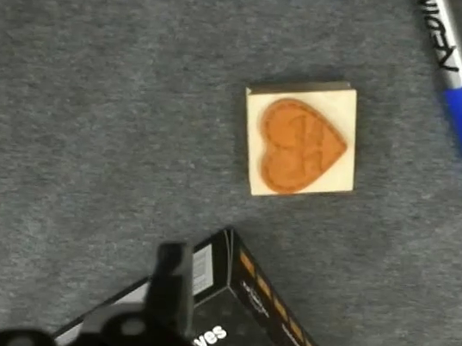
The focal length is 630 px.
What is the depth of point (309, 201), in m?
0.339
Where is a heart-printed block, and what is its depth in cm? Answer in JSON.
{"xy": [304, 140], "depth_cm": 30.5}
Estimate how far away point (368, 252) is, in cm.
35.5
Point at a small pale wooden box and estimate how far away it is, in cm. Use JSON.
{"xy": [327, 95], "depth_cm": 30.0}
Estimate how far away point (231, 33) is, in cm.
29.9
